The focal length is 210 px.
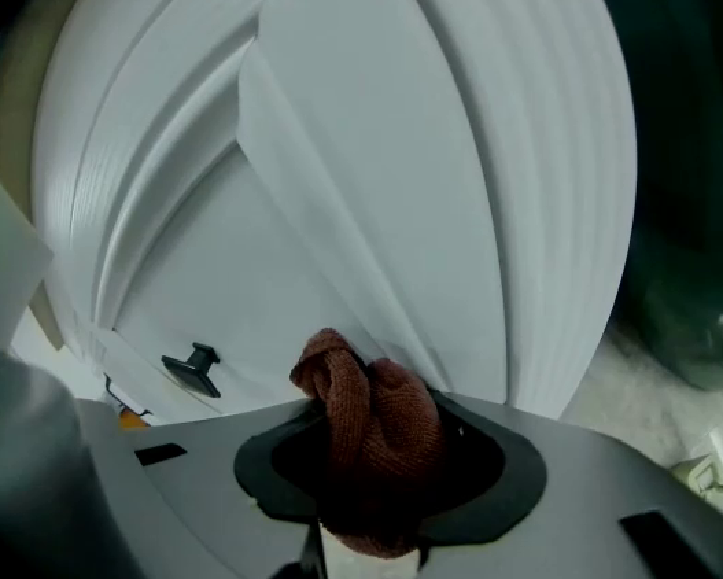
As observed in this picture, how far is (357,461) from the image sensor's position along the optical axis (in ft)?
0.219

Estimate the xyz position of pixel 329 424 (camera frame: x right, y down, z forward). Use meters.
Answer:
(-0.013, 0.053, 0.073)

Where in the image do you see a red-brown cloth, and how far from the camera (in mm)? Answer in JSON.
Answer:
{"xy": [371, 424], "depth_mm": 76}

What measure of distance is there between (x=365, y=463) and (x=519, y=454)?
0.055m

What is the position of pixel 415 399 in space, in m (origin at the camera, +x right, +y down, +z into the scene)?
(0.021, 0.046, 0.078)

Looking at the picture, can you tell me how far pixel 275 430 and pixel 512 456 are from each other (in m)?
0.079

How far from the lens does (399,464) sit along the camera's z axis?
64mm

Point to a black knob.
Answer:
(192, 369)

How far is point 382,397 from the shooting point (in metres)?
0.081

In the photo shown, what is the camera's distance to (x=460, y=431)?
0.220 ft

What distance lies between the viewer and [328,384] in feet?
0.283

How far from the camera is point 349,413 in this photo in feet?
0.243

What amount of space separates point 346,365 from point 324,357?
0.036ft

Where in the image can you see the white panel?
(395, 177)

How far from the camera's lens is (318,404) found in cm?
8.4

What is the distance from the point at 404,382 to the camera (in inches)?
3.31
